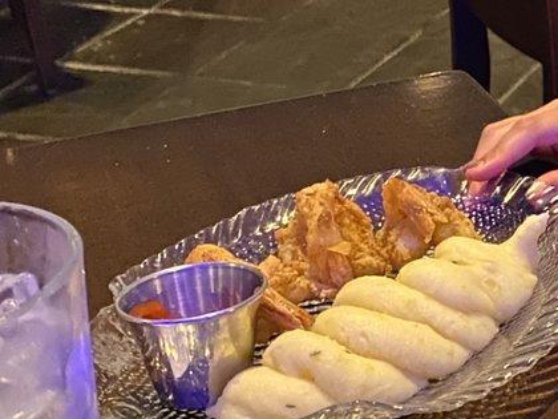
The stainless steel sauce cup: how wide? In inches, please. Number only. Answer: 2.5
